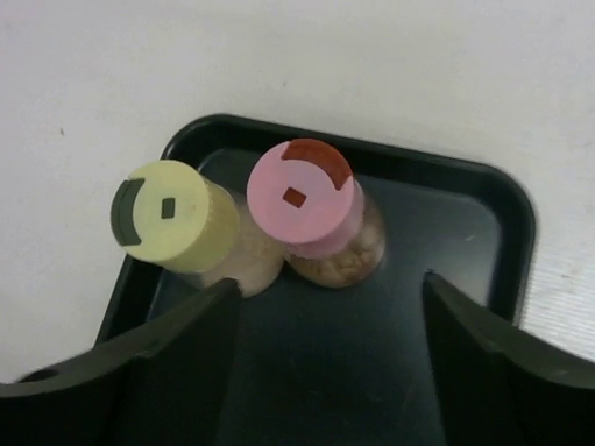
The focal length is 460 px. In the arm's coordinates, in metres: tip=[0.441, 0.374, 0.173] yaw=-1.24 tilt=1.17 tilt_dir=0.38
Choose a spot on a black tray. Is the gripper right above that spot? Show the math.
Black tray: pixel (332, 412)
Spot straight below the gripper: (369, 325)
Error right in the picture ~ -0.024 m
Error up in the picture ~ -0.051 m
Picture right, in the arm's axes = (cos(yaw), sin(yaw)) = (cos(-1.24), sin(-1.24)) = (0.325, -0.946)
Picture up, in the arm's axes = (-sin(yaw), cos(yaw)) = (0.946, 0.325)
Move = error right * picture right + error up * picture up = -0.024 * (0.325, -0.946) + (-0.051) * (0.946, 0.325) = (-0.056, 0.006) m
Goal = tip + move = (0.441, 0.374) + (-0.056, 0.006) = (0.385, 0.380) m
Distance to move = sqrt((-0.056)**2 + 0.006**2) = 0.056 m
Lined up (within 0.02 m)? 0.056 >= 0.02, so no
